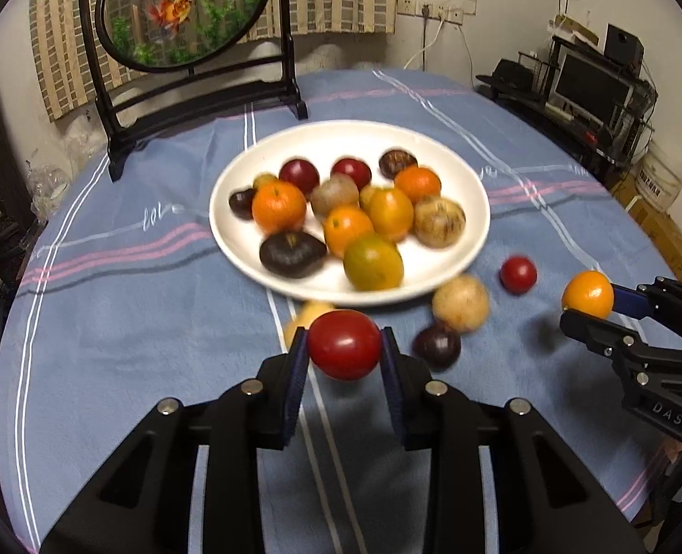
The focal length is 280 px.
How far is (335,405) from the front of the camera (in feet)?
0.53

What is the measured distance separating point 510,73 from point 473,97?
756mm

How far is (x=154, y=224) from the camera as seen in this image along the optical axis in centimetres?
25.2

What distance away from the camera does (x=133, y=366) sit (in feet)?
0.55

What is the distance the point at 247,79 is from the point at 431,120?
0.86m

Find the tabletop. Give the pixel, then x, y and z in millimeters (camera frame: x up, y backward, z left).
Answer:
(136, 329), at (-46, -185, 167)

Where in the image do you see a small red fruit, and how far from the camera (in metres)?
(518, 274), 0.191 metres

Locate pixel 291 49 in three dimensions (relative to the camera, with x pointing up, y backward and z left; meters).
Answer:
(0.380, -0.357, 0.084)

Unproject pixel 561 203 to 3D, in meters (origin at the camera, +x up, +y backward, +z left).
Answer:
(0.089, -0.269, -0.279)

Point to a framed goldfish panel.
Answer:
(186, 17)

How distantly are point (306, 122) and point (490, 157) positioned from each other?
28.5cm

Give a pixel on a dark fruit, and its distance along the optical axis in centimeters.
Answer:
(436, 346), 16.2 centimeters

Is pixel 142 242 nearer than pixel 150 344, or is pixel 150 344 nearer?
pixel 150 344

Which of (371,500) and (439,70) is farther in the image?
(439,70)

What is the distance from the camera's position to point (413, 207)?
0.720ft

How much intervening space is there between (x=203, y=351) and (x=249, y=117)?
16.63 inches

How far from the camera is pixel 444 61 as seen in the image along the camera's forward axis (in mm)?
949

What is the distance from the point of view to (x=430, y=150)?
28.9cm

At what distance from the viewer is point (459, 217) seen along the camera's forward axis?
20.7cm

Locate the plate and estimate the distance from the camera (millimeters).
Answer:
[474,228], 217 millimeters

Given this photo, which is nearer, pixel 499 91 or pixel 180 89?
pixel 180 89

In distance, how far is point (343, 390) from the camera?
0.17 metres
